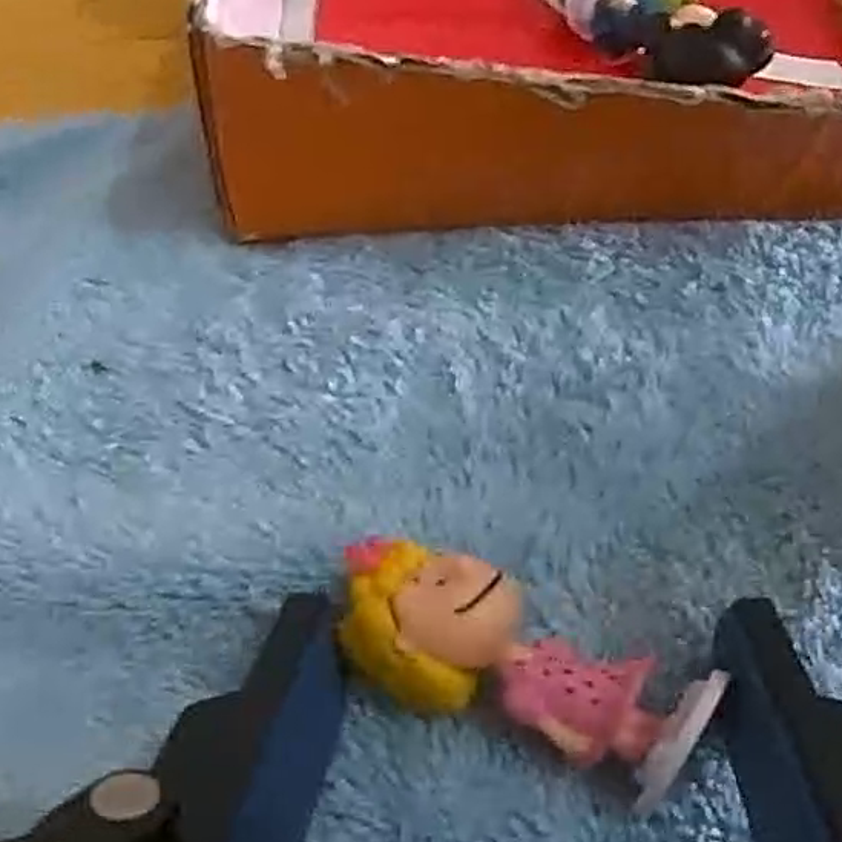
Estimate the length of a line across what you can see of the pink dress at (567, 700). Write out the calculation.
True size ≈ 1.9 cm
Edge pixels: (501, 688), (654, 718)
Apparent size = √((654 - 501)² + (718 - 688)²) = 156 px
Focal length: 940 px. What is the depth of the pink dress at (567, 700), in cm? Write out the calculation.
Distance from the camera = focal length · true size / apparent size = 940 · 1.9 / 156 = 11.4 cm
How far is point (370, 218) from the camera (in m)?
0.164
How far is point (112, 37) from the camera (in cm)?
23.0
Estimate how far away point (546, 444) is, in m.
0.140
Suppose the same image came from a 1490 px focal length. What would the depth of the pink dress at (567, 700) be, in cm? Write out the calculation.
Distance from the camera = focal length · true size / apparent size = 1490 · 1.9 / 156 = 18.1 cm
